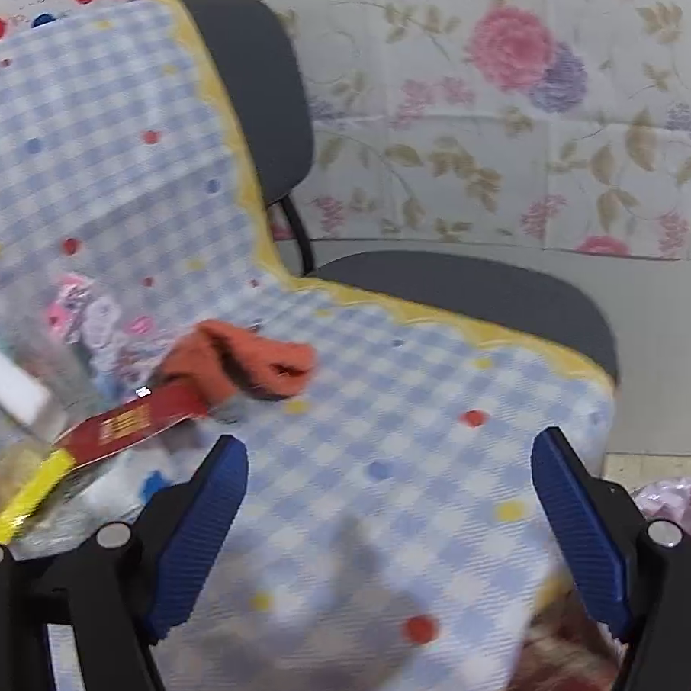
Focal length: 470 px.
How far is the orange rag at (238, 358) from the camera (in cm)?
32.6
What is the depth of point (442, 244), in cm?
67.8
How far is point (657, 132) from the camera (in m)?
0.498
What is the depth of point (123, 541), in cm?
6.6
